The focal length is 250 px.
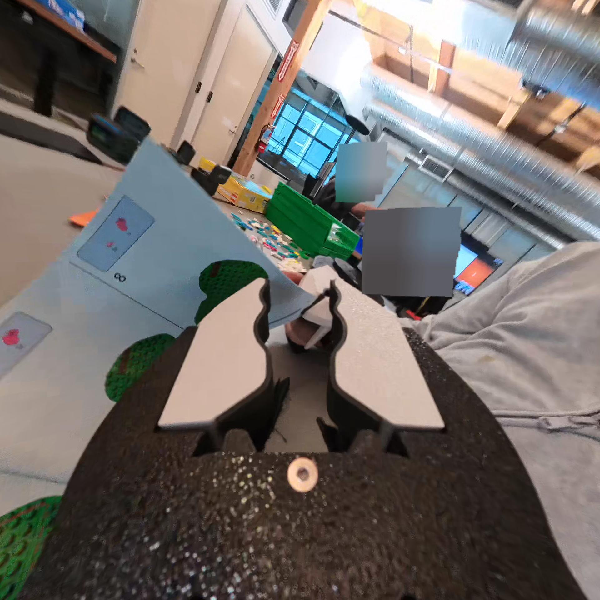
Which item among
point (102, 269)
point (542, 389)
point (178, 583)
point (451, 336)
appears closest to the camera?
point (178, 583)

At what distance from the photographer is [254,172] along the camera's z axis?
15.349 feet

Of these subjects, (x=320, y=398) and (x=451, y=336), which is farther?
(x=451, y=336)

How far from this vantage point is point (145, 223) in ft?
0.40

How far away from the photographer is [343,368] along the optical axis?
7.7 centimetres

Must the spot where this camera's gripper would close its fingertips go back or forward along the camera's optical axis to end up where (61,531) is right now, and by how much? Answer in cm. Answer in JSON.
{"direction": "back", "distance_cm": 9.9}

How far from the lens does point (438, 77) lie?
12.639 ft

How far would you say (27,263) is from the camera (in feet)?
0.65

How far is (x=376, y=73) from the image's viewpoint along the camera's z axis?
428.1 cm

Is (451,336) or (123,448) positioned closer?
(123,448)

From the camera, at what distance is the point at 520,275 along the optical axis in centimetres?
31.7

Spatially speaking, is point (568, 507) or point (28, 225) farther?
point (28, 225)

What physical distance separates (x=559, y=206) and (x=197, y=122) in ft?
20.18

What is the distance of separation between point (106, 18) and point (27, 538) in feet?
14.91

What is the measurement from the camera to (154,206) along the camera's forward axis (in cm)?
12.0

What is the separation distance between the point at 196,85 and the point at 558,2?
4.03 m

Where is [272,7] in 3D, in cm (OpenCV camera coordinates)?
(-42.2, -446.7, 383.8)

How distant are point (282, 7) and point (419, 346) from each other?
600.8 centimetres

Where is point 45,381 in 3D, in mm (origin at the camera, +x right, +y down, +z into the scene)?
(-136, 44, 135)

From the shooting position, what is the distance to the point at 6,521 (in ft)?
0.29

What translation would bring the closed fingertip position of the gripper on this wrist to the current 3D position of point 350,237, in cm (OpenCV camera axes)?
(18.9, -22.6, 80.3)

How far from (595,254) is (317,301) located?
0.30 m

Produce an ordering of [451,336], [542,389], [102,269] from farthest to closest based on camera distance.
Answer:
[451,336] > [542,389] > [102,269]

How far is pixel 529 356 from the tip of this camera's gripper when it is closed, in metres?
0.24

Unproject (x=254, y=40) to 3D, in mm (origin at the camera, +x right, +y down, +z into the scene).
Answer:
(-719, -4130, 4010)

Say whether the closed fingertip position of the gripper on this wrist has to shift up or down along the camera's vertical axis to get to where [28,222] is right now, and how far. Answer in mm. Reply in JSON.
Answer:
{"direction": "up", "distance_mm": 63}
